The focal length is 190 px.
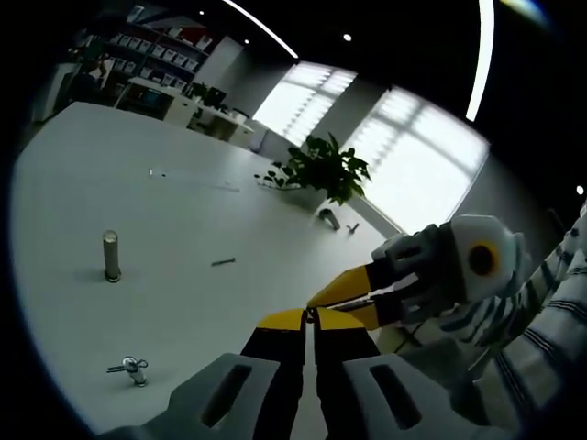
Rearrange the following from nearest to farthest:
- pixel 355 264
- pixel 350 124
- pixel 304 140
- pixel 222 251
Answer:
pixel 222 251, pixel 355 264, pixel 350 124, pixel 304 140

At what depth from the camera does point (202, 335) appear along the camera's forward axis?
0.177 metres

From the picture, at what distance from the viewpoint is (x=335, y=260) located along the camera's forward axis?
615mm

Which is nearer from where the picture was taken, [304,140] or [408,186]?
[408,186]

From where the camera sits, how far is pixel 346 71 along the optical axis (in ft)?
8.651

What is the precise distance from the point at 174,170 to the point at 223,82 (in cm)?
516.2

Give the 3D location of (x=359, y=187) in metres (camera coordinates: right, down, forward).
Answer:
(0.237, -0.168, 0.851)

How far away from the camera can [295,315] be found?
0.103 meters

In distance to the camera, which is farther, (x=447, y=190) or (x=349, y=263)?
(x=447, y=190)

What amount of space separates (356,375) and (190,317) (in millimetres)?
219

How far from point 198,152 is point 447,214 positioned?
8.332ft

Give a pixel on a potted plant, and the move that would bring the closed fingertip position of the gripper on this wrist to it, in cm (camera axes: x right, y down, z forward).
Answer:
(321, 169), offset (6.3, -31.0, 74.3)

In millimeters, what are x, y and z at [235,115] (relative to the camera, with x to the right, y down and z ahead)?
(-1353, -2056, 3091)

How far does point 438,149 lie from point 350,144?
1265 mm

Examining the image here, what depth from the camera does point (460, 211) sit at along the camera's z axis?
1808 millimetres

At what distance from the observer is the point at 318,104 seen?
294.1 centimetres

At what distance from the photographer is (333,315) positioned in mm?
100

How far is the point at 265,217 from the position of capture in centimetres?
55.4
